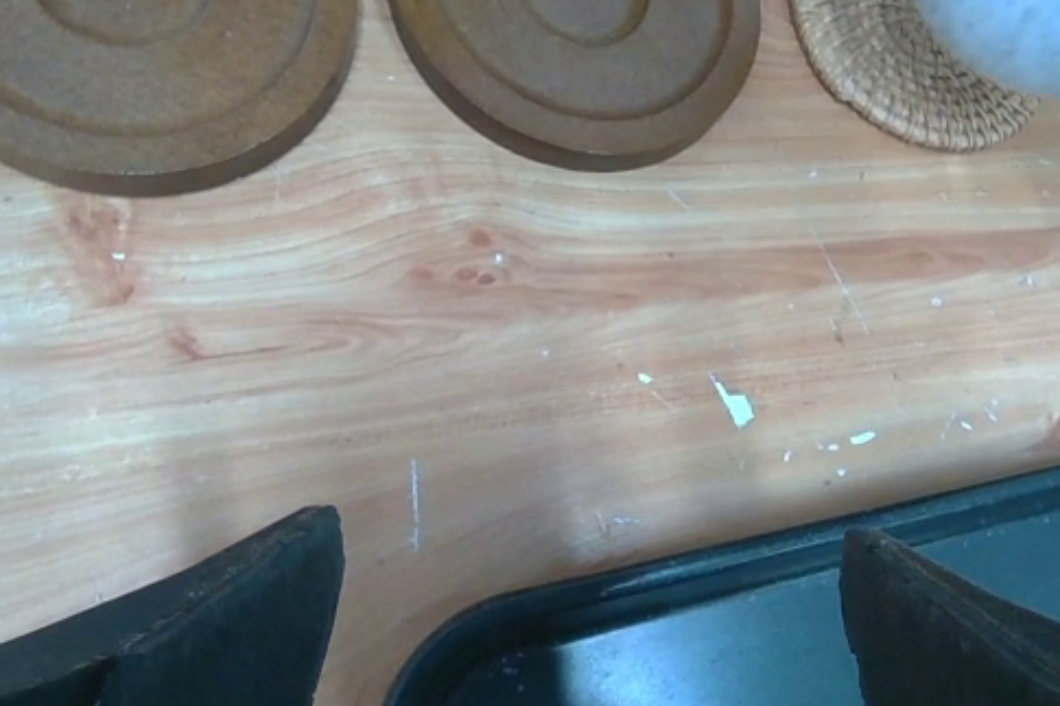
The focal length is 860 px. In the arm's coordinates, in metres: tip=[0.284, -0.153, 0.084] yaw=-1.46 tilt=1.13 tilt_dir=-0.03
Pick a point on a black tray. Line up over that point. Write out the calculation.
Black tray: at (707, 654)
Going straight down, the gripper lands at: (510, 568)
Error right in the image: about 0.053 m
Error up in the image: about -0.020 m
Image right, in the arm's axes = (cos(yaw), sin(yaw)) = (cos(-1.46), sin(-1.46)) = (0.111, -0.994)
Image up, in the arm's axes = (-sin(yaw), cos(yaw)) = (0.994, 0.111)
Move = error right * image right + error up * image up = 0.053 * (0.111, -0.994) + (-0.020) * (0.994, 0.111) = (-0.014, -0.055) m
Target = tip + move = (0.284, -0.153) + (-0.014, -0.055) = (0.270, -0.208) m
Distance to move = sqrt((-0.014)^2 + (-0.055)^2) = 0.057 m
Lined up to begin with (within 0.02 m)? 0.057 >= 0.02, so no
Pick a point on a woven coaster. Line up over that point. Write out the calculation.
Woven coaster: at (868, 42)
Going straight down, the gripper lands at: (510, 568)
Error right in the image: about 0.106 m
Error up in the image: about 0.170 m
Image right, in the arm's axes = (cos(yaw), sin(yaw)) = (cos(-1.46), sin(-1.46)) = (0.111, -0.994)
Image up, in the arm's axes = (-sin(yaw), cos(yaw)) = (0.994, 0.111)
Move = error right * image right + error up * image up = 0.106 * (0.111, -0.994) + 0.170 * (0.994, 0.111) = (0.181, -0.086) m
Target = tip + move = (0.284, -0.153) + (0.181, -0.086) = (0.465, -0.239) m
Distance to move = sqrt(0.181^2 + (-0.086)^2) = 0.200 m
Lined up to begin with (within 0.02 m)? 0.200 >= 0.02, so no
